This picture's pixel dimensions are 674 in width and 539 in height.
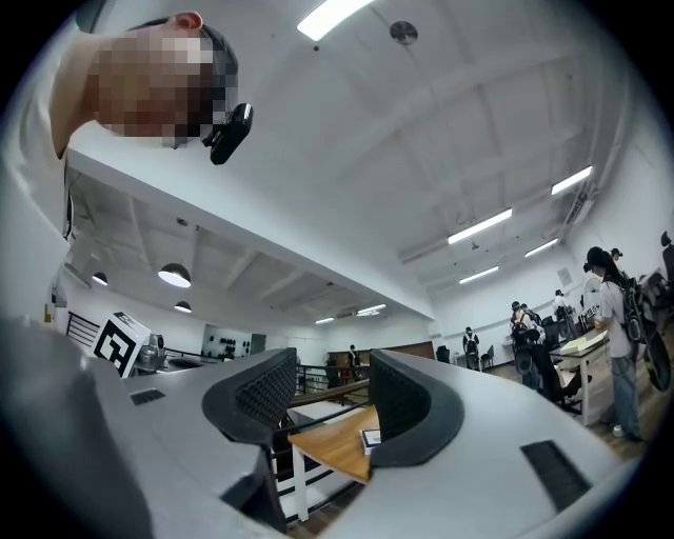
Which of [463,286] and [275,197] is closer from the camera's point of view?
[275,197]

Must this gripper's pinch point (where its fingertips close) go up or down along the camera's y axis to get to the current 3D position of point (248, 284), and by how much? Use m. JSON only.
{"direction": "down", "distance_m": 0.457}

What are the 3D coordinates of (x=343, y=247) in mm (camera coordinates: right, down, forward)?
(103, -306, 2102)

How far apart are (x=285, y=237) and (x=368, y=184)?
75.04 inches

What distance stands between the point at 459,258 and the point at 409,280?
75.74 inches

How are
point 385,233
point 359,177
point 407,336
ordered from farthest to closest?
point 407,336 > point 385,233 > point 359,177

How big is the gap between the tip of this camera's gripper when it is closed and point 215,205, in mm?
1366

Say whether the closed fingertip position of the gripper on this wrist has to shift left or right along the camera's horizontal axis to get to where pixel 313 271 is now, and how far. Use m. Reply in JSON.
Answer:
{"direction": "left", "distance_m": 0.241}

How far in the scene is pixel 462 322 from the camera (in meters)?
4.643

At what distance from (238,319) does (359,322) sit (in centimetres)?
518.1

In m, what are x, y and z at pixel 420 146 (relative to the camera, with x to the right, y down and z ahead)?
(1.288, -1.892, 1.904)

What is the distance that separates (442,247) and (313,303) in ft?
17.485

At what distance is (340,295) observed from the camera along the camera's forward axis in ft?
20.151

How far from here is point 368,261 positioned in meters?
2.512

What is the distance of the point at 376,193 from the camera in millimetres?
2655

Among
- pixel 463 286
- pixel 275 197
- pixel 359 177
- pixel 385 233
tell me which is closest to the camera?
pixel 275 197

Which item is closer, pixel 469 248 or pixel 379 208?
pixel 379 208

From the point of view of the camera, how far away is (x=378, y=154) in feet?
6.802

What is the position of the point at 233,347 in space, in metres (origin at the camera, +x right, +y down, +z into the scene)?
(-4.327, 3.245, 5.682)

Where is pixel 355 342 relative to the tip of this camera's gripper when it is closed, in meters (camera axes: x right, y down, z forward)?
(0.870, 3.149, 6.649)

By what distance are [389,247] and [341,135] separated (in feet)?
8.438

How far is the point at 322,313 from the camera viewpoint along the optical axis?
299.40 inches

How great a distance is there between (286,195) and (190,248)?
12.398 ft

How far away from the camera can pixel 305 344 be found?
6.727m

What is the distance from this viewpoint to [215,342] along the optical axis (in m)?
5.261

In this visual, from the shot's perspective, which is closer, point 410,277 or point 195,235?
point 195,235

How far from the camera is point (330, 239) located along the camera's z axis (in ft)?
6.329
